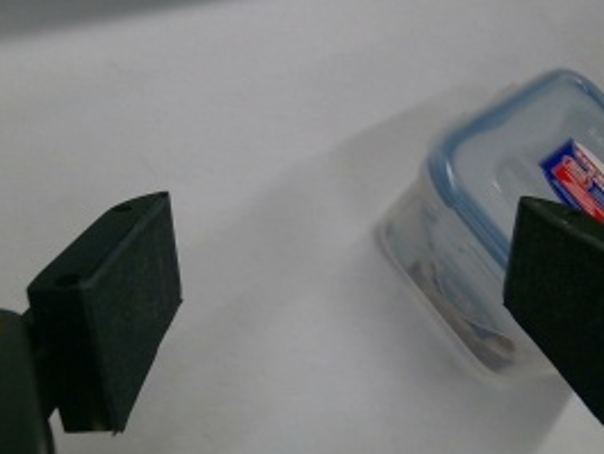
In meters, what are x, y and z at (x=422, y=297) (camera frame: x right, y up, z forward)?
(0.047, -0.027, 0.189)

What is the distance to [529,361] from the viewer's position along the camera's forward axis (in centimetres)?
17.8

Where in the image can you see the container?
(559, 195)

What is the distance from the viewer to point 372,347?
0.17 meters

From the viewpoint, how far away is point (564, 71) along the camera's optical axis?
207 mm

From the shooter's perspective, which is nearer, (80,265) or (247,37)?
(80,265)

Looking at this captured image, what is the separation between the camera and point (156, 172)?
0.562 feet

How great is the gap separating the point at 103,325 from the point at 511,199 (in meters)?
0.13

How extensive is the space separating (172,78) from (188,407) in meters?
0.12

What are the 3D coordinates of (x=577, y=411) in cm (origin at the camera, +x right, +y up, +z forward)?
(11.1, -7.4, 19.4)

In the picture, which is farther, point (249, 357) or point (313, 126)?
point (313, 126)

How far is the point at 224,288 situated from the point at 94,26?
11.5cm

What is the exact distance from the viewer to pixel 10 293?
0.443 ft

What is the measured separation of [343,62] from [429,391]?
15.4cm

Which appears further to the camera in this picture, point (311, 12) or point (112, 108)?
point (311, 12)

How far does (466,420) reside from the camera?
17.1cm

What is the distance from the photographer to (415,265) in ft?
0.63

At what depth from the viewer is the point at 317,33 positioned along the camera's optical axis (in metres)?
0.24
